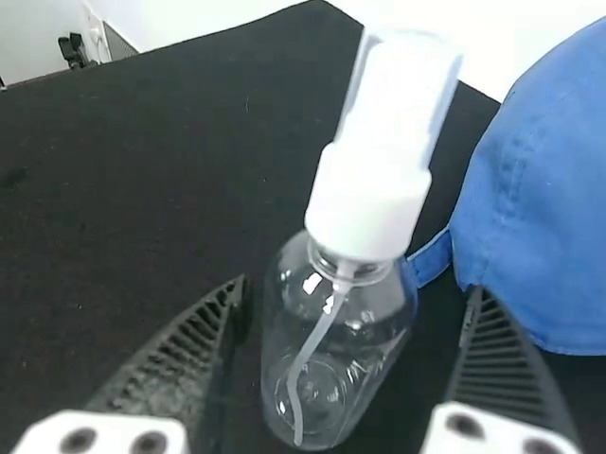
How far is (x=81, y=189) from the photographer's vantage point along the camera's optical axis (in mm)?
235

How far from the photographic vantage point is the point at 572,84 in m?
0.169

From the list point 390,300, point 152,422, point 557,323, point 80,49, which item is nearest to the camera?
point 152,422

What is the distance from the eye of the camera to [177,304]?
0.642 feet

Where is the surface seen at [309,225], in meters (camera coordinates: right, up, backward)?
(0.003, -0.001, -0.091)

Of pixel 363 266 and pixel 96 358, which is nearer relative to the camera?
pixel 363 266

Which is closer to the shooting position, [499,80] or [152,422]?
[152,422]

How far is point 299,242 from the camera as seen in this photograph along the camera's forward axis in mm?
107

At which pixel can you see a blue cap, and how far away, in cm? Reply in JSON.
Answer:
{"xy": [540, 218], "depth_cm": 16.7}

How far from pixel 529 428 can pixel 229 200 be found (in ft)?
0.610

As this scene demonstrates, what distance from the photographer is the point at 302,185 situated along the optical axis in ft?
0.811

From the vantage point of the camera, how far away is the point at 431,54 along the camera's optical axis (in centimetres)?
6.8

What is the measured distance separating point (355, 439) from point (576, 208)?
11.9 centimetres

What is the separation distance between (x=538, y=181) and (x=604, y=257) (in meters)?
0.035

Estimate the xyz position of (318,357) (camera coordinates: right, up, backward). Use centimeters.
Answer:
(0.6, -3.7, -11.5)

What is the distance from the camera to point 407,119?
0.073m

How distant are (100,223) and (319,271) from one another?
0.536ft

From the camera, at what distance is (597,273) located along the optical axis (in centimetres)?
15.3
